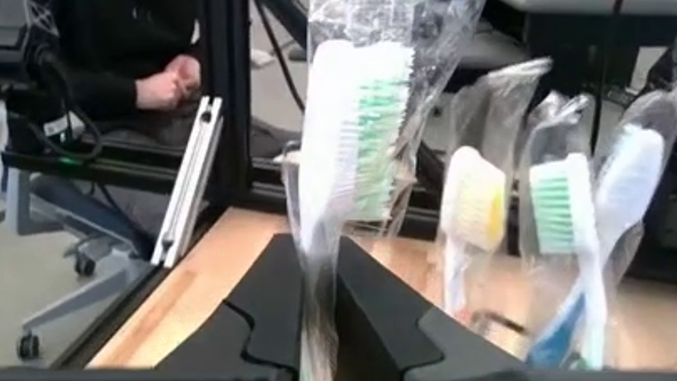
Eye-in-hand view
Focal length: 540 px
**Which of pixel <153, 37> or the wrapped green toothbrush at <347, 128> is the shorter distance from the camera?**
The wrapped green toothbrush at <347, 128>

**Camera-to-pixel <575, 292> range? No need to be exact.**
19 centimetres

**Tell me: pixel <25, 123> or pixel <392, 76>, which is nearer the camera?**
Pixel <392, 76>

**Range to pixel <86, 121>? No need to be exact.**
58 centimetres

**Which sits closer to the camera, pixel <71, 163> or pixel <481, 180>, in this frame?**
Pixel <481, 180>

